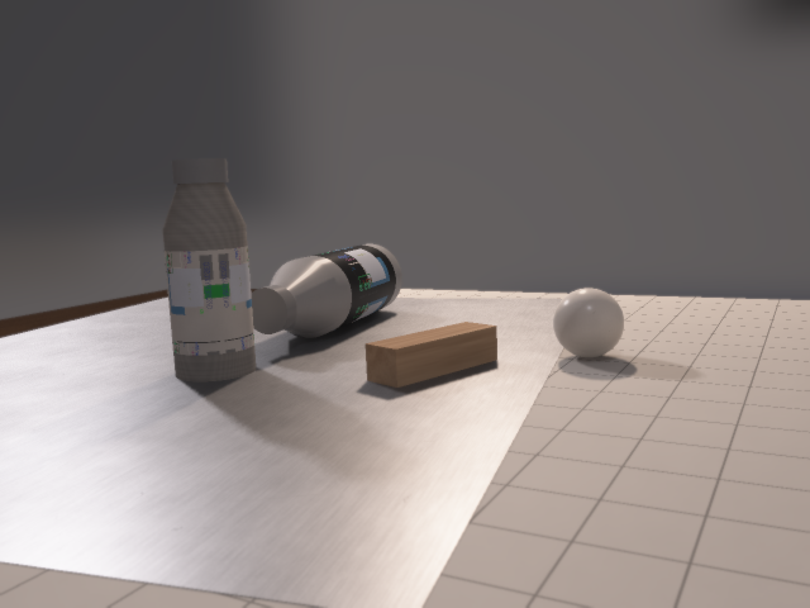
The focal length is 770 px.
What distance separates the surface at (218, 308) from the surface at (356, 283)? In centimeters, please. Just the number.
15
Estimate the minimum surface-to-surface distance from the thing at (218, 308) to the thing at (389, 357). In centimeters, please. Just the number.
7
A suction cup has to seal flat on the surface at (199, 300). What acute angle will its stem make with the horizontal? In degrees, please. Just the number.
0
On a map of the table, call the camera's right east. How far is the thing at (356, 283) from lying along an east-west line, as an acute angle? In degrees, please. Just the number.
70
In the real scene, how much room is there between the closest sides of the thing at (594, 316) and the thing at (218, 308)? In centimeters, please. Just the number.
17
